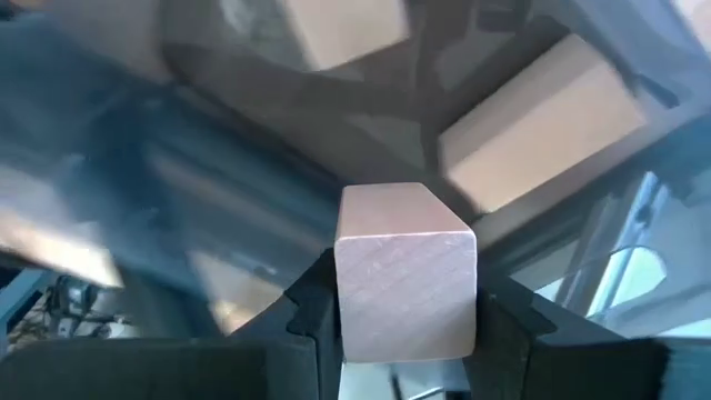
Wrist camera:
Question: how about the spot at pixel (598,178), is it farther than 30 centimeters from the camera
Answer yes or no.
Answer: No

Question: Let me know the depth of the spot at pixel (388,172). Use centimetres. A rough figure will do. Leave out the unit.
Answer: 19

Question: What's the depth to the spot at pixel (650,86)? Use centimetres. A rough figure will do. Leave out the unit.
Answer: 15

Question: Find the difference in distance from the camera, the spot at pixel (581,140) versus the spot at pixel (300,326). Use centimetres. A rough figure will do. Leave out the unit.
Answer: 7

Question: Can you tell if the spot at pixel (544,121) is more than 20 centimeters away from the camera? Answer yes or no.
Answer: No

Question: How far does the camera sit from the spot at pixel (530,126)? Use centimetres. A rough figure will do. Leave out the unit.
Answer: 13

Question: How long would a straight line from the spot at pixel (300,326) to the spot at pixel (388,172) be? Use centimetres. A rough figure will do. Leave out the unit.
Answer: 13

